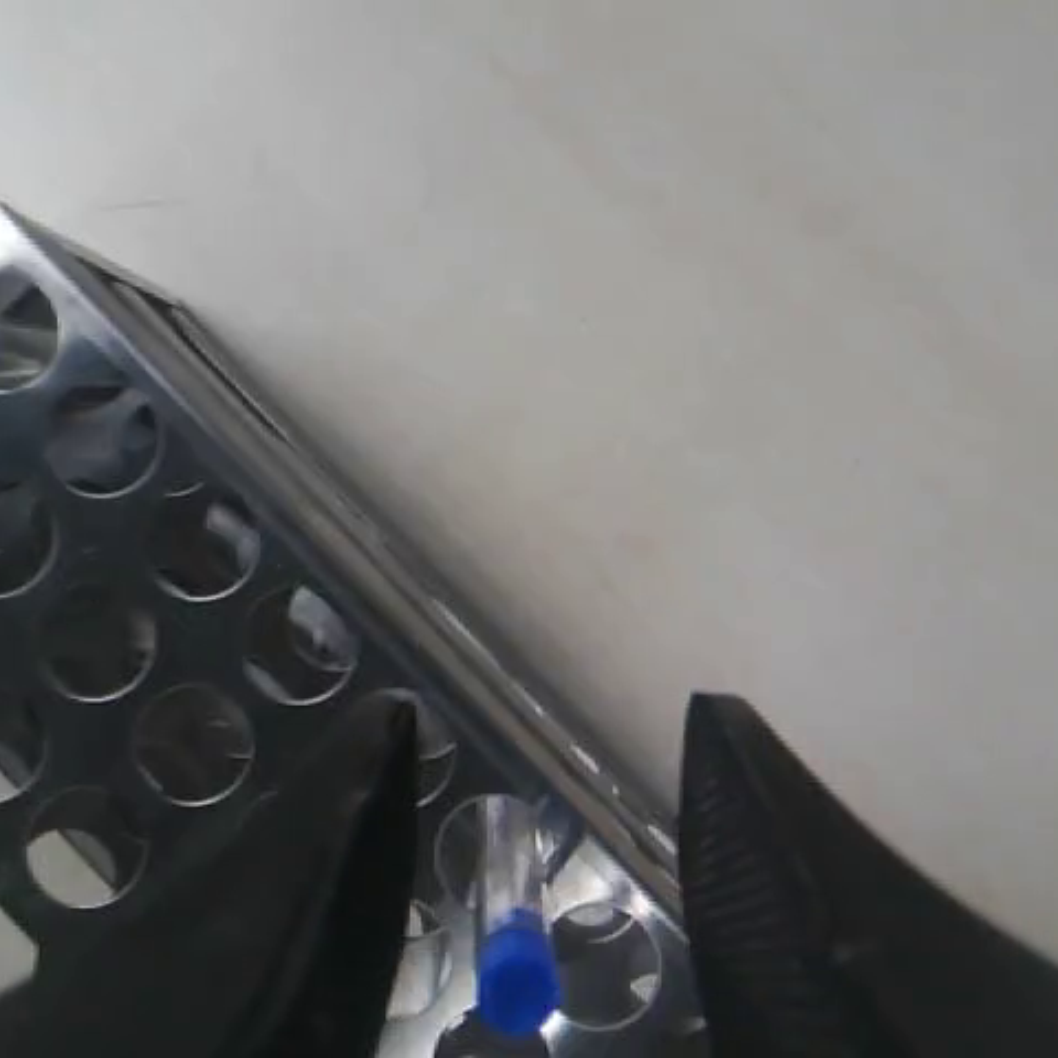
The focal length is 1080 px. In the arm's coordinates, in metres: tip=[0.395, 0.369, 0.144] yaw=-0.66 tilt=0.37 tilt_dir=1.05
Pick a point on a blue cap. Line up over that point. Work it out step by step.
Blue cap: pixel (519, 986)
Where the gripper would land: (578, 617)
Gap right in the picture ≈ -0.005 m
Gap up in the picture ≈ -0.038 m
Picture right, in the arm's axes = (cos(yaw), sin(yaw)) = (cos(-0.66), sin(-0.66)) = (0.790, -0.613)
Picture up, in the arm's axes = (-sin(yaw), cos(yaw)) = (0.613, 0.790)
Move = gap right * picture right + gap up * picture up = -0.005 * (0.790, -0.613) + (-0.038) * (0.613, 0.790) = (-0.027, -0.027) m
Goal = tip + move = (0.395, 0.369) + (-0.027, -0.027) = (0.368, 0.342) m
Distance to move = sqrt((-0.027)^2 + (-0.027)^2) = 0.038 m
Lined up before moving (within 0.02 m)? 0.038 >= 0.02, so no
